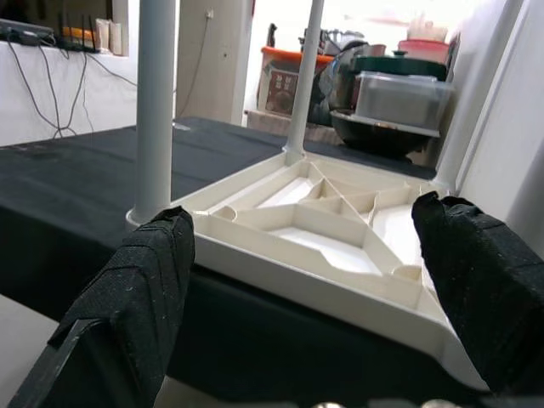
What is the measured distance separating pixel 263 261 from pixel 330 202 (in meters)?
0.18

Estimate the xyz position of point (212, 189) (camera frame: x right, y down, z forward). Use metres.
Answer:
(-0.070, -0.012, 0.403)

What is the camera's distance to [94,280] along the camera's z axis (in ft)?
0.22

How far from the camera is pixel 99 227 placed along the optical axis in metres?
0.37

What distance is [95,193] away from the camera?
0.45 metres

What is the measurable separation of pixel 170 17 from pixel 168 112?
7.2 cm

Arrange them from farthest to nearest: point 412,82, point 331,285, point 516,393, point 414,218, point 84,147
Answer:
point 412,82 → point 84,147 → point 331,285 → point 414,218 → point 516,393

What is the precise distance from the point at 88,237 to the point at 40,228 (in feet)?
0.22

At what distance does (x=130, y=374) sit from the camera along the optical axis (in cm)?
6.4

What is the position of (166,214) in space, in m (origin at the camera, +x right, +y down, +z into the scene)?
(-0.030, 0.004, 0.098)

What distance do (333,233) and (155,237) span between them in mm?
329

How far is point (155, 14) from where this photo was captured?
0.25 metres

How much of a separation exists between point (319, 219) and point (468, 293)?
1.045ft

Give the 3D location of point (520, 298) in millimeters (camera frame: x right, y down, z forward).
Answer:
(47, 19, 64)

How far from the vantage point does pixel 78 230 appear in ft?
1.17

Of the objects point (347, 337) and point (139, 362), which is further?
point (347, 337)

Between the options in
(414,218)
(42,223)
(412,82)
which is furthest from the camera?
(412,82)

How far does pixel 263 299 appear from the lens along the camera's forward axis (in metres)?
0.29

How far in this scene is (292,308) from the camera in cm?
27.9

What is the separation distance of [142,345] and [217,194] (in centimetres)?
34.9

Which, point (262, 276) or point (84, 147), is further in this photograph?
point (84, 147)

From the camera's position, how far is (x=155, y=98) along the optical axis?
0.28 m

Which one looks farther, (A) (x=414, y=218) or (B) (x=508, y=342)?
(A) (x=414, y=218)
